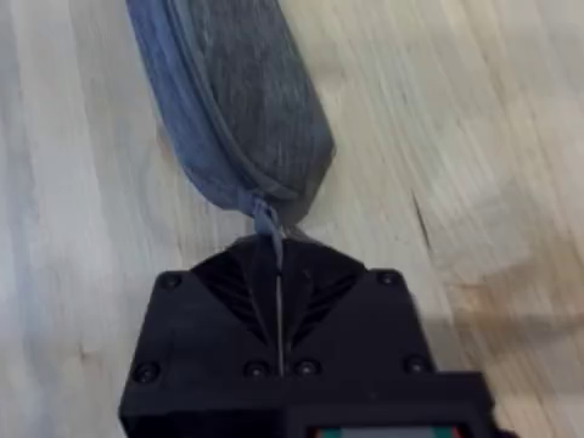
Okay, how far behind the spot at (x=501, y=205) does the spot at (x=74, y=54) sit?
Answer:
64 mm
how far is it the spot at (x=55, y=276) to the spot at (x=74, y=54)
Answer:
150 mm
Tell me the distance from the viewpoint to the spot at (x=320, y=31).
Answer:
264 mm
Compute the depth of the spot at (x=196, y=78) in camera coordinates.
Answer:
189 mm
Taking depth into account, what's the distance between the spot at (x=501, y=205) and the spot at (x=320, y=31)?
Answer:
142 mm
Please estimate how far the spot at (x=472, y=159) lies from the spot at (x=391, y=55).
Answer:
75 mm
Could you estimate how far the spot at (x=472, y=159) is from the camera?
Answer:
237 mm
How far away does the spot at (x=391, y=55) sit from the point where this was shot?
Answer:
253 mm
